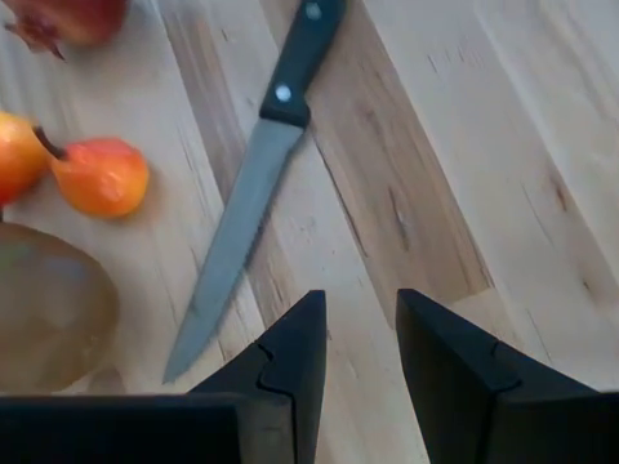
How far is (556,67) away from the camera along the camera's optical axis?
0.572 feet

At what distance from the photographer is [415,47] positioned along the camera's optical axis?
0.181m

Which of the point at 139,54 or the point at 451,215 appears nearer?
the point at 451,215

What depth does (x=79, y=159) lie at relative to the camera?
14.8 cm

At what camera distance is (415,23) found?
183mm

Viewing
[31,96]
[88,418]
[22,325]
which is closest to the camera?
[88,418]

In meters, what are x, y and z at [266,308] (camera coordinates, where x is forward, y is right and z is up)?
(0.162, -0.016, -0.029)

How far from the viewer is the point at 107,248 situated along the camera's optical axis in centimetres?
17.1

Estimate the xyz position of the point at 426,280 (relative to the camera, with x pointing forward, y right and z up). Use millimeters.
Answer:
(159, 45, -19)

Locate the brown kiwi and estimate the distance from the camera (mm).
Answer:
(3,307), 126 mm

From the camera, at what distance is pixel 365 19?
186mm

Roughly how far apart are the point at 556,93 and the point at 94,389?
0.722 feet

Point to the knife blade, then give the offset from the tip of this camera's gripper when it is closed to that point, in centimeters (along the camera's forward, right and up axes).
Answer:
[250,193], offset (5.9, -3.8, 3.4)

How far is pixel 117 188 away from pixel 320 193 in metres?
0.076

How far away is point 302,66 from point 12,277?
126mm

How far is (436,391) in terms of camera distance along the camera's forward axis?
7.7cm

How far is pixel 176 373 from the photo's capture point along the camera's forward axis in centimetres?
15.8

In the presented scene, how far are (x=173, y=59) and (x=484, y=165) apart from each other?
142 mm

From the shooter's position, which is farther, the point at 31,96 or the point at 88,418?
the point at 31,96
